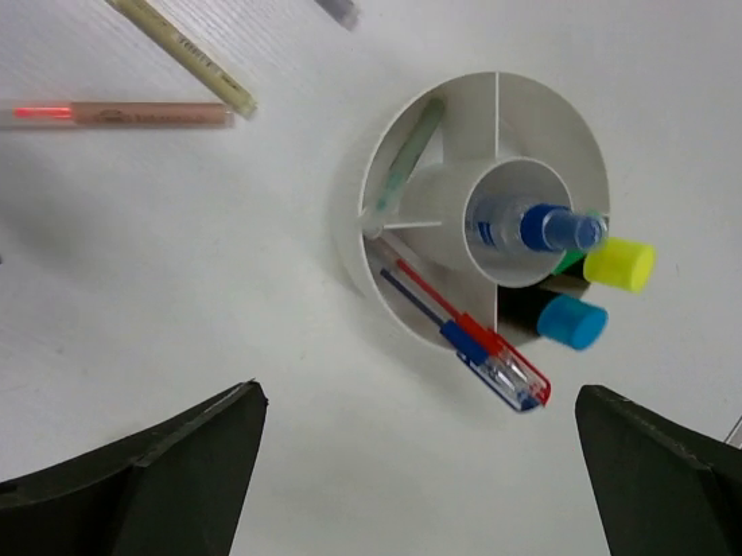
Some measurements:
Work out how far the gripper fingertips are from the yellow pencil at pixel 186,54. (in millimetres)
About 248 millimetres straight-line.
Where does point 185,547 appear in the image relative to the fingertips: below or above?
Point 185,547 appears below the fingertips in the image.
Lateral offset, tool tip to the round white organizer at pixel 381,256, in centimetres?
From here, 2.1 centimetres to the left.
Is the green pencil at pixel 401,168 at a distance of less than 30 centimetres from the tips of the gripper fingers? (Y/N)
Y
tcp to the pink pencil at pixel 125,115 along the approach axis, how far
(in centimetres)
Something like 18.6 centimetres.
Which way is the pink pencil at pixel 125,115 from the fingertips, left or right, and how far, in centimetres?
My estimate is 15.8 centimetres to the left.
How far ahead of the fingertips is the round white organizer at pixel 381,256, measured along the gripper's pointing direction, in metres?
Roughly 0.148 metres ahead of the tips.
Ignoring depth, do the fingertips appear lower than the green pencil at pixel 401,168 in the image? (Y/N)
Y.
